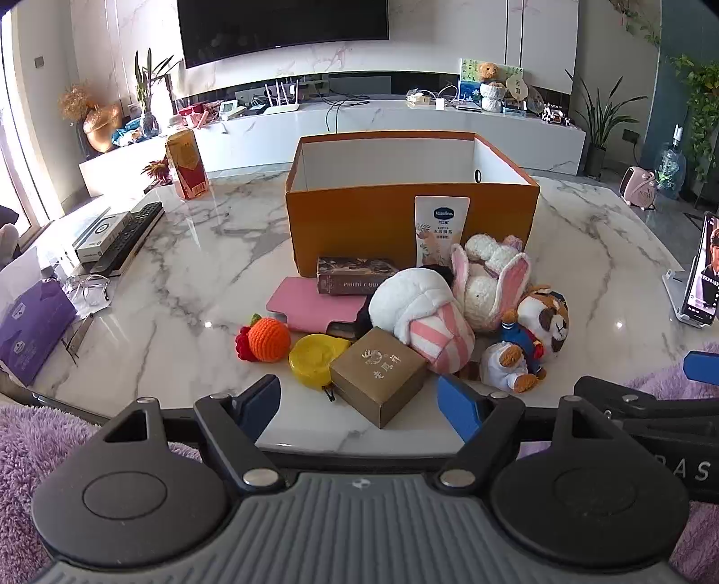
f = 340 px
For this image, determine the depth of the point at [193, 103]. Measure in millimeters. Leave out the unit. 1775
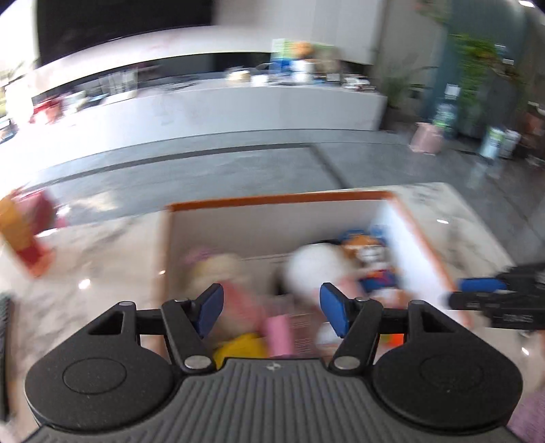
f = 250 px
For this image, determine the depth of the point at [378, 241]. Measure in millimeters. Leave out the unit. 335
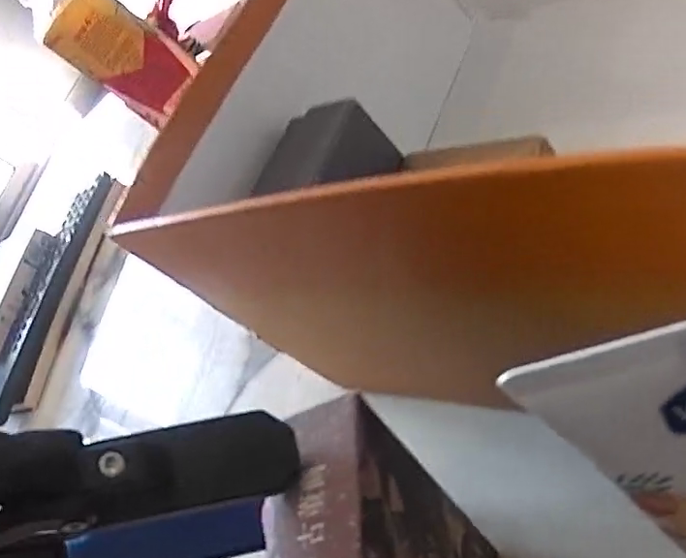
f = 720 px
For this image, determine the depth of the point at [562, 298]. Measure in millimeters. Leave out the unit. 146
